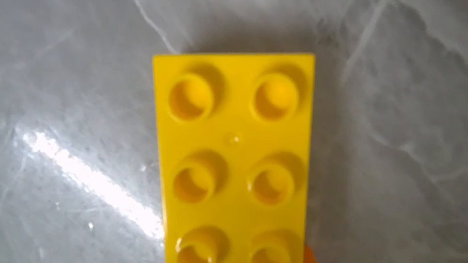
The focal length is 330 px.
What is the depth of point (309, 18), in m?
0.078
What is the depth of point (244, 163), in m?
0.068
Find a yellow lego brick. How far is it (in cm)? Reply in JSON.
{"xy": [232, 102], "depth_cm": 6.5}
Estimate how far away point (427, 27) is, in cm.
7.7
